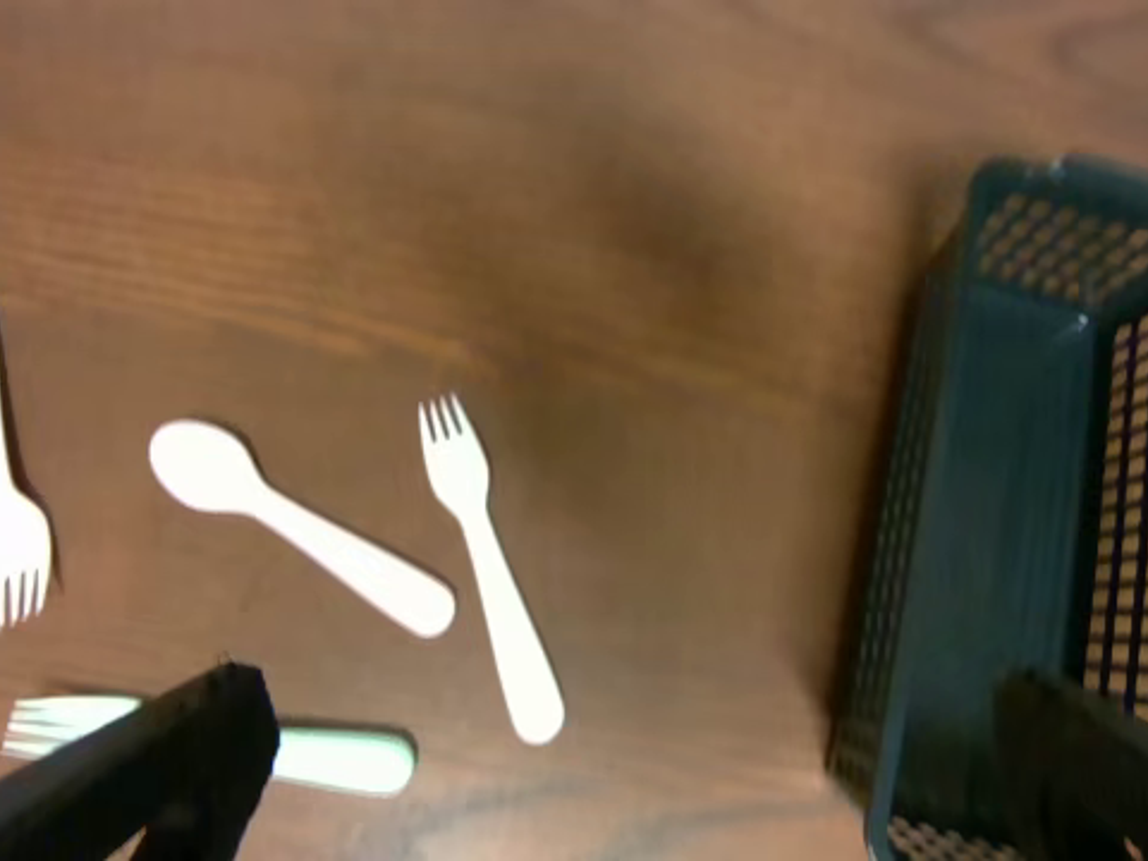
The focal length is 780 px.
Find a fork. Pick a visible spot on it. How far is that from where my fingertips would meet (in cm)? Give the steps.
Where the fingertips would meet: at (617, 706), depth: about 9.5 cm
Fork: at (453, 446), depth: about 36.3 cm
Forward = object depth - fingertip depth = 36.3 - 9.5 = 26.8 cm
Right of the fingertips: about -7.9 cm
Down from the fingertips: about -2.7 cm
Total distance = sqrt(forward^2 + right^2 + down^2) = sqrt(26.8^2 + (-7.9)^2 + (-2.7)^2) = 28.1 cm
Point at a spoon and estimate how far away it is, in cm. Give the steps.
Location: (202, 462)
Opposite edges: (154, 433), (446, 628)
Size in the image = sqrt((446 - 154)^2 + (628 - 433)^2) = 351 px
Real size: about 16.2 cm
Distance from the camera = focal length * real size / size in the image = 780 * 16.2 / 351 = 36.0 cm
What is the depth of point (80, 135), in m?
0.386
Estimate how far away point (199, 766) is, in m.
0.081
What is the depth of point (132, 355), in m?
0.362
